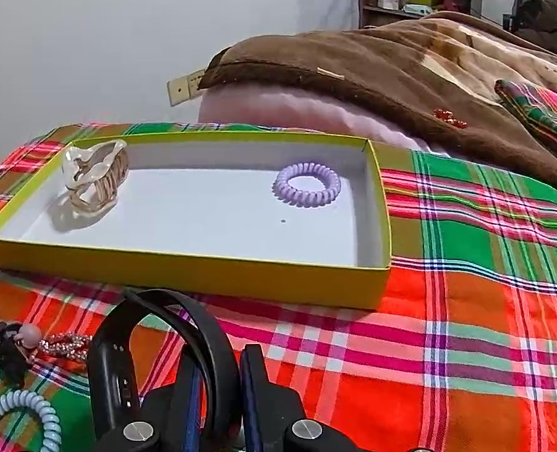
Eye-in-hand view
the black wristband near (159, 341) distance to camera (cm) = 19.3
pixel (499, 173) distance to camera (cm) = 33.3
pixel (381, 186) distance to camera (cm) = 25.0
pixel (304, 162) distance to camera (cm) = 32.1
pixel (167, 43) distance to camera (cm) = 112.3
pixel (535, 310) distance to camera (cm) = 20.5
